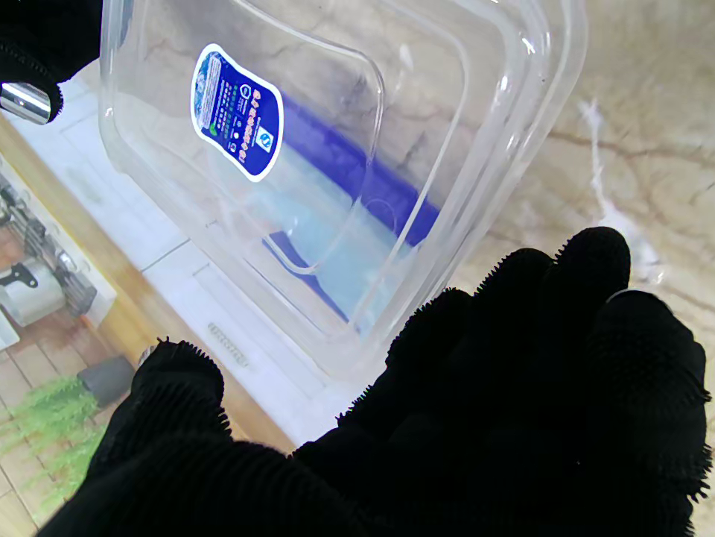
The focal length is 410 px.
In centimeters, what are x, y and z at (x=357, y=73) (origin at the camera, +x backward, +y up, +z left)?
(-25.3, 11.9, -0.1)

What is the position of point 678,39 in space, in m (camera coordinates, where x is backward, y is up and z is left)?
(-0.133, 0.078, -0.110)

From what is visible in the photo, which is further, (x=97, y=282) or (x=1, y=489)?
(x=97, y=282)

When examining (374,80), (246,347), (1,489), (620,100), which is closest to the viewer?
(620,100)

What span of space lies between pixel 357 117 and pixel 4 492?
478 mm

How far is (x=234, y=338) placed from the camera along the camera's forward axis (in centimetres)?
55.4

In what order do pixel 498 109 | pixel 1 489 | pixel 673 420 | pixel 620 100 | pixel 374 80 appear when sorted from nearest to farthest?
pixel 673 420
pixel 620 100
pixel 498 109
pixel 374 80
pixel 1 489

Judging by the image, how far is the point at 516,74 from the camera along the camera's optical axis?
18.1 centimetres

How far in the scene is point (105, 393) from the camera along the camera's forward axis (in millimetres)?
489

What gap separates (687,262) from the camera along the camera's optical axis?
166 mm

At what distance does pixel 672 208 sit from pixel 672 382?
12.0 cm

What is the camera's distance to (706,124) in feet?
0.454

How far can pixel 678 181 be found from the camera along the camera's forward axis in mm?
154

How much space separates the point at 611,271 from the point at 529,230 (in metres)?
0.121

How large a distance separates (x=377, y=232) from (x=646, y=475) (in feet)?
0.903

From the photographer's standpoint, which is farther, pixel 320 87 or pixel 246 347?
pixel 246 347

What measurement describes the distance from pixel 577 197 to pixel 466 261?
93 mm

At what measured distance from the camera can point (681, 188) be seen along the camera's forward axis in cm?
15.4

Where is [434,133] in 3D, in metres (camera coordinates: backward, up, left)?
(-0.234, 0.077, -0.045)

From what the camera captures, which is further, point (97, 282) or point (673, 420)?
point (97, 282)

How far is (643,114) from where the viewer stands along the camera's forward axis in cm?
15.1

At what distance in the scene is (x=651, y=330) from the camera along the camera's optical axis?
8.0 cm

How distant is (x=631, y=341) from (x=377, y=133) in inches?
8.64
